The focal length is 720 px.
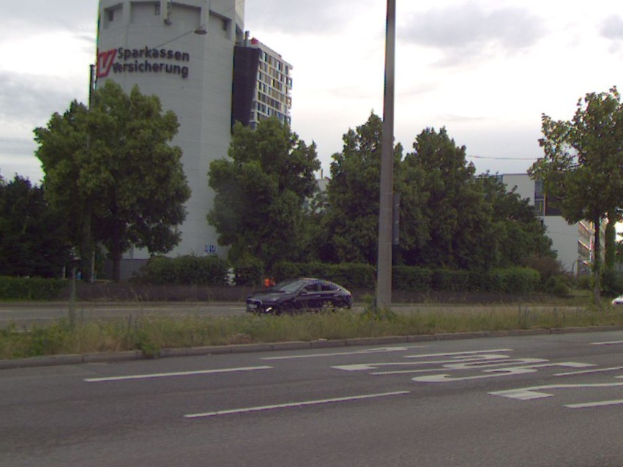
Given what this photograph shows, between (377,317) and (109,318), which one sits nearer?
(109,318)

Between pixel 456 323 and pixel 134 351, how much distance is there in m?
9.80

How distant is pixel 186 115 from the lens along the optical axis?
7277 centimetres

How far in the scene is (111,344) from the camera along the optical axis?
1360 cm

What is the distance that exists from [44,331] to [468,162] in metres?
47.8

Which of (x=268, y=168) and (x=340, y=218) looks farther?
(x=340, y=218)

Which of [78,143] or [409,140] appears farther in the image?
[409,140]

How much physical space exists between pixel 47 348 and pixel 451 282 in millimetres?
45020

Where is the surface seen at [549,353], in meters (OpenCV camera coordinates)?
(4.60, 2.23, 13.73)

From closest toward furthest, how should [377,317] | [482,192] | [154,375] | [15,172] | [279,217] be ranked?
[154,375] < [377,317] < [15,172] < [279,217] < [482,192]

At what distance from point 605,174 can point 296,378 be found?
61.9ft

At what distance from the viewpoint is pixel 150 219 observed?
39.6 metres

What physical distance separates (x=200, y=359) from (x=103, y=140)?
2580 cm

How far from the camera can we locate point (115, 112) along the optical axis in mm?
38099

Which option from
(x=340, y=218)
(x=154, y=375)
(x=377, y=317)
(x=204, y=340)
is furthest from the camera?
(x=340, y=218)

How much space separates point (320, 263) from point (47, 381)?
35.6 m

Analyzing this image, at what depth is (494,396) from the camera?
8.57 m

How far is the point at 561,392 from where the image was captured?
896 centimetres

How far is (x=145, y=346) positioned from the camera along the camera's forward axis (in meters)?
13.3

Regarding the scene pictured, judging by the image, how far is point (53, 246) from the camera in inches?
1364

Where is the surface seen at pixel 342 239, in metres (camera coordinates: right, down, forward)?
(2.16, 0.40, 49.22)

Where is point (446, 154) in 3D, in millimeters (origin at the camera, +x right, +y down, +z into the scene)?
(10751, -6025, 57368)

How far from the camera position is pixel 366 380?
32.6 feet
